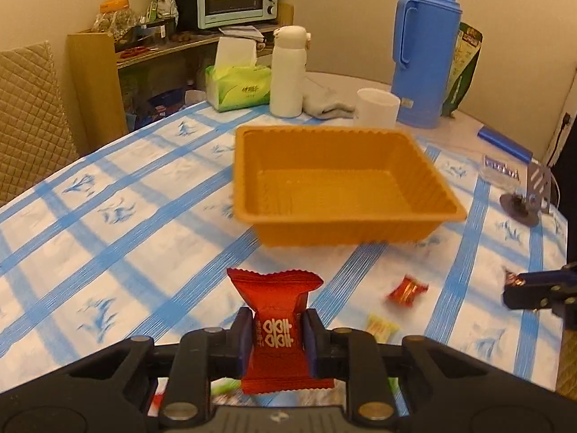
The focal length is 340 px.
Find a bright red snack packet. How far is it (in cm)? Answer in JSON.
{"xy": [275, 309], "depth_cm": 14.4}
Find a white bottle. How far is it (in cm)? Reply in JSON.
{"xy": [287, 69], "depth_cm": 59.1}
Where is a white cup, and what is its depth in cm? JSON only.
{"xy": [377, 105], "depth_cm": 54.3}
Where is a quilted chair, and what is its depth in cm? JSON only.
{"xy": [5, 121], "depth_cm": 75.2}
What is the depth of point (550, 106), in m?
0.84
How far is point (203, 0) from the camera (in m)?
1.02
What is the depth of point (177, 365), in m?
0.08
